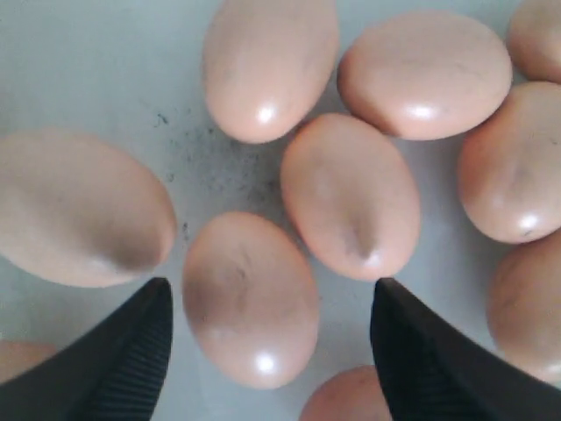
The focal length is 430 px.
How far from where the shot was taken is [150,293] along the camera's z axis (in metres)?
0.104

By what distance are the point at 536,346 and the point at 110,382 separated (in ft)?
0.456

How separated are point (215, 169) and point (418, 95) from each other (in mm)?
76

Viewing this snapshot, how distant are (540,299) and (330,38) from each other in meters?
0.112

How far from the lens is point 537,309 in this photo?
0.487 feet

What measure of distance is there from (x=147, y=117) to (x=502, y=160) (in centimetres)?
12.1

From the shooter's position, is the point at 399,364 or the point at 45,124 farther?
the point at 45,124

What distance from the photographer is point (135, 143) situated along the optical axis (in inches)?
6.15

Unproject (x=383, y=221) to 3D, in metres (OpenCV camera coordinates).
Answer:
(0.031, 0.009, 0.130)

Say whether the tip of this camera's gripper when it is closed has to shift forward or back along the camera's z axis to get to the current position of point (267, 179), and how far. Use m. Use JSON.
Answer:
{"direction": "forward", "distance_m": 0.046}

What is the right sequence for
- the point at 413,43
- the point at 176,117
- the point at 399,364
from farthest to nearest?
the point at 176,117
the point at 413,43
the point at 399,364

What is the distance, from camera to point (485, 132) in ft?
0.471

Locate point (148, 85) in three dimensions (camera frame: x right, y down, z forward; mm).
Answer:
(-47, -38, 156)

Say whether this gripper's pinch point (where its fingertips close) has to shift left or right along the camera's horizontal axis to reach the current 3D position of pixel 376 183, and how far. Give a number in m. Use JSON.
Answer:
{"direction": "right", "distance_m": 0.030}

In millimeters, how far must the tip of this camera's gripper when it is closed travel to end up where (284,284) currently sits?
6

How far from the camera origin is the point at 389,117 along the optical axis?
0.444 ft

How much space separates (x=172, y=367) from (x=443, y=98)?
0.132m

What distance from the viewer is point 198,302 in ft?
0.397

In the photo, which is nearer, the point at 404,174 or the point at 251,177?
the point at 404,174

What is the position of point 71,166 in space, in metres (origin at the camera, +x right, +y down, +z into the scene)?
(-0.053, -0.007, 0.111)

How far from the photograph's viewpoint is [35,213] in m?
0.106

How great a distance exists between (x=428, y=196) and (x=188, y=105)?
0.103 m

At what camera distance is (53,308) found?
0.153 m

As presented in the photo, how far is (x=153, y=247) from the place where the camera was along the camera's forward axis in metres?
0.119

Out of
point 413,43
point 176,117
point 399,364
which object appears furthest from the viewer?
point 176,117

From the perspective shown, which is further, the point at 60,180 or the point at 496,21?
the point at 496,21

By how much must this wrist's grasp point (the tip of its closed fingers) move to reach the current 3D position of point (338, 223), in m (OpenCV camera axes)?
(0.019, -0.022, 0.010)
